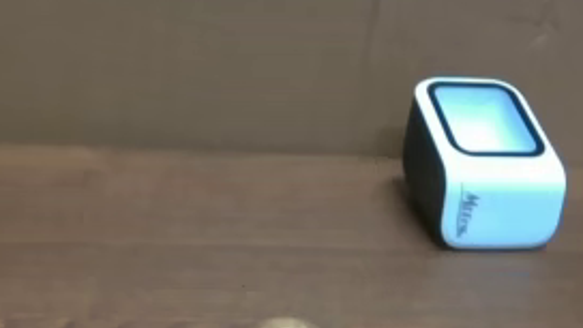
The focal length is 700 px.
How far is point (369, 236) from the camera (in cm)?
50.9
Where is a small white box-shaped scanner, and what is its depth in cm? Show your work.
Pixel: (481, 161)
Endpoints: (404, 162), (560, 162)
Apparent span = 560 - 404 = 156 px
Real span ≈ 11.0 cm
Depth = focal length × real span / apparent span = 700 × 11.0 / 156 = 49.4 cm
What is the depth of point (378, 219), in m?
0.53
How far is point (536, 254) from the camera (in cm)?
50.2
